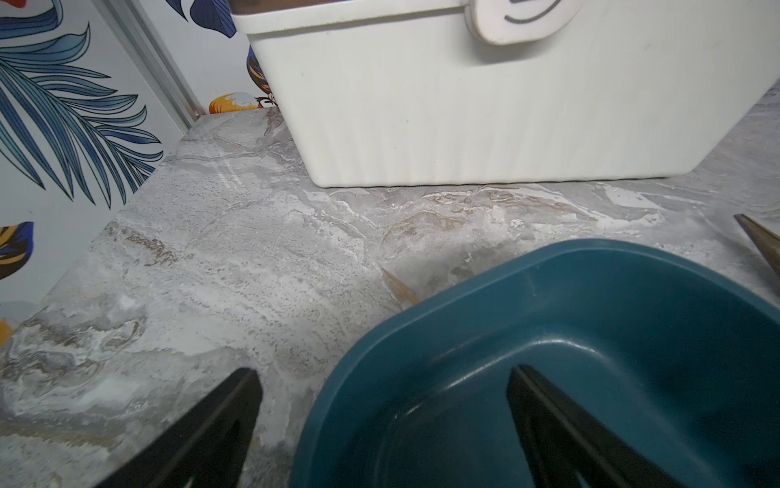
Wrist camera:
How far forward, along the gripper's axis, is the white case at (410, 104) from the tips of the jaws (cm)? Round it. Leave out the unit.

13

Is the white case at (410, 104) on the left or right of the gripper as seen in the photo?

right

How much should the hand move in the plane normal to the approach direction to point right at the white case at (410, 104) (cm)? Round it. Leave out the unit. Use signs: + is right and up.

2, 8

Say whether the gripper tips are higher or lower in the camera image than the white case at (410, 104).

lower

